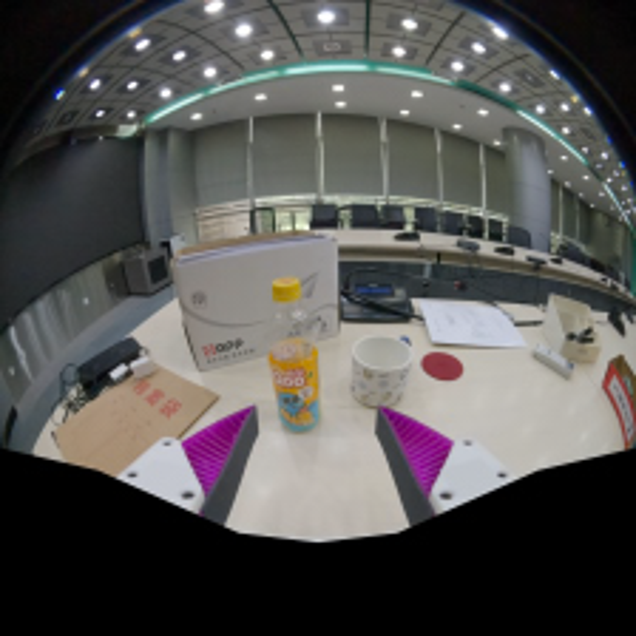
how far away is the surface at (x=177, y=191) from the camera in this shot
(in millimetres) 3635 millimetres
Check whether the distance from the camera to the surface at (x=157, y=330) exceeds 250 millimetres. Yes
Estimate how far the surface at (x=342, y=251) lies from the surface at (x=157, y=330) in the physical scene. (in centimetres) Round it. 136 centimetres
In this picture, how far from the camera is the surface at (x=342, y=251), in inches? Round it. 67 inches
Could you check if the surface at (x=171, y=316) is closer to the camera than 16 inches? No
